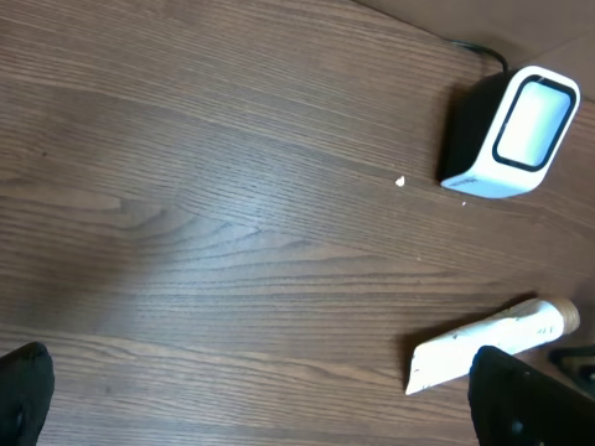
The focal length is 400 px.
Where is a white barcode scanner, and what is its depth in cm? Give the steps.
Position in the image: (517, 110)
Edges: (476, 195), (536, 67)
Apparent span = sqrt((536 - 476)**2 + (195 - 67)**2) = 141 px
Real span ~ 13.7 cm
Distance = focal length * real span / apparent span = 400 * 13.7 / 141 = 38.9 cm
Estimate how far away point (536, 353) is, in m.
0.497
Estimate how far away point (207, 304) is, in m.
0.382
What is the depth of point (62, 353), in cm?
34.7
